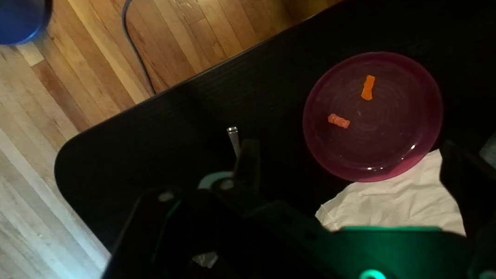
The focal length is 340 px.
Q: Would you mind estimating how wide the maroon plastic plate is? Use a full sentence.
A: In reality, the maroon plastic plate is 0.18 metres wide.
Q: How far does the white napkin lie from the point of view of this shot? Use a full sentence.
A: As far as I can tell, the white napkin is 0.51 metres from the camera.
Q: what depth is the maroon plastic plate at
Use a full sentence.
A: The z-distance from the camera to the maroon plastic plate is 0.49 metres.
